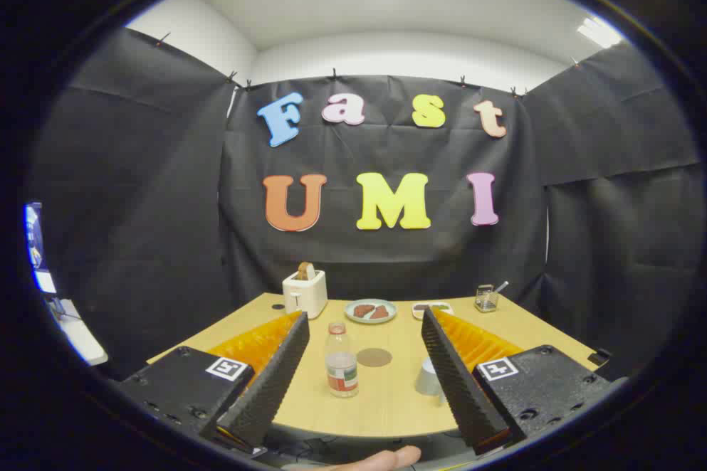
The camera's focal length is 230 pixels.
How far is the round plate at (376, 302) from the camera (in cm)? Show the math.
Physical size ≈ 19.6 cm
Edges: (344, 311), (396, 311)
Size in the image = 396 − 344 = 52 px
Depth = focal length × physical size / size in the image = 230 × 19.6 / 52 = 86.7 cm
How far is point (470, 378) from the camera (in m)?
0.065
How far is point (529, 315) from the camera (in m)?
0.653
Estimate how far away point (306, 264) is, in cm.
87.2
